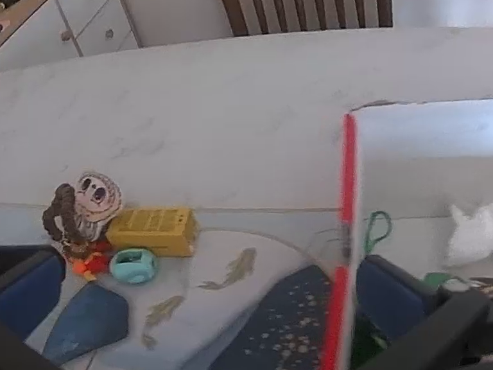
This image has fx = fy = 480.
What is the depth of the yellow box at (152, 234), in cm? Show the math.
True size ≈ 3.6 cm
Opposite edges: (152, 208), (152, 251)
Size in the image = 251 - 208 = 43 px
Depth = focal length × true size / size in the image = 480 × 3.6 / 43 = 40.2 cm
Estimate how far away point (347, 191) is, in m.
0.263
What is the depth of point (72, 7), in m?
1.149
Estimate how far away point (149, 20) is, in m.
1.443
